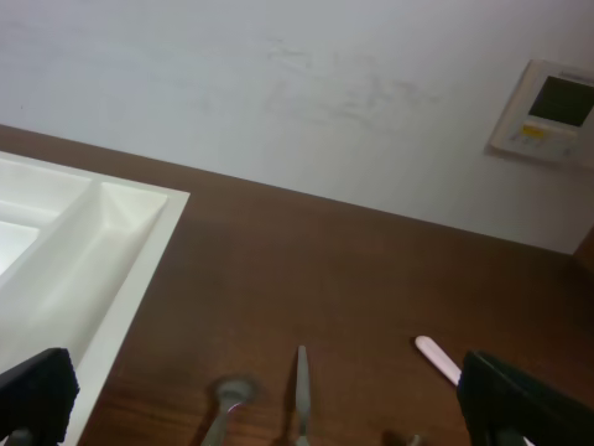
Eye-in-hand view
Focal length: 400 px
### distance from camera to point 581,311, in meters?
approx. 0.543 m

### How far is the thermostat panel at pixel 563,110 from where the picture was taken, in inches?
approx. 23.3 in

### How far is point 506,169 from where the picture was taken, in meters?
approx. 0.639 m

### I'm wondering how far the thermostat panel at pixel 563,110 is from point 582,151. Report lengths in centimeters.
approx. 7.7 cm

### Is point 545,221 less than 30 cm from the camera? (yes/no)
no

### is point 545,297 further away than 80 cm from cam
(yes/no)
no

